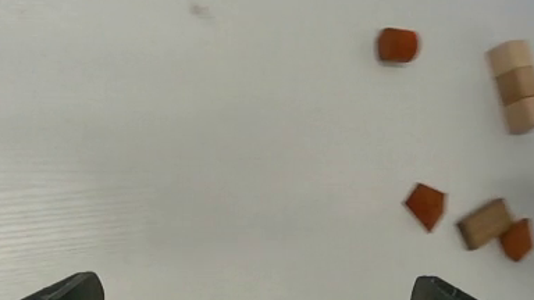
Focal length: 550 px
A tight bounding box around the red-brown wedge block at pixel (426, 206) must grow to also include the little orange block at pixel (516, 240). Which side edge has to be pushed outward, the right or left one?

right

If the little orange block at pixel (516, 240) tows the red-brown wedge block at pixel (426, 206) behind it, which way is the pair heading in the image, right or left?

right

